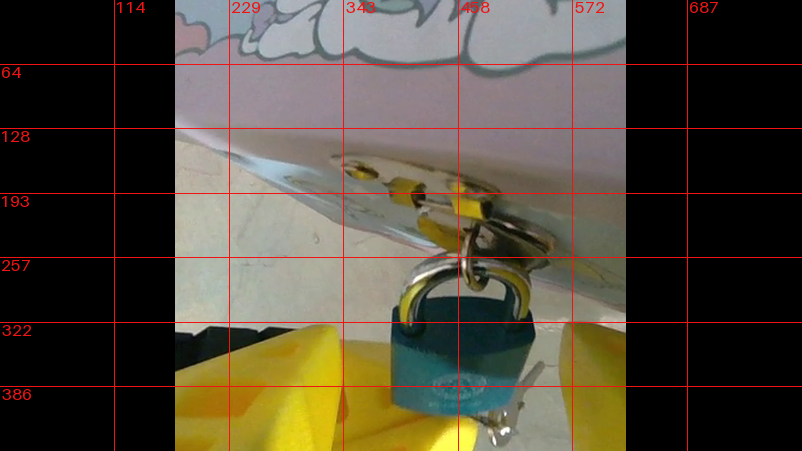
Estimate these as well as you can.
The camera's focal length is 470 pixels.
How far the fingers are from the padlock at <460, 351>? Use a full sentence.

Measured from the fingertips, the padlock at <460, 351> is 1.3 centimetres away.

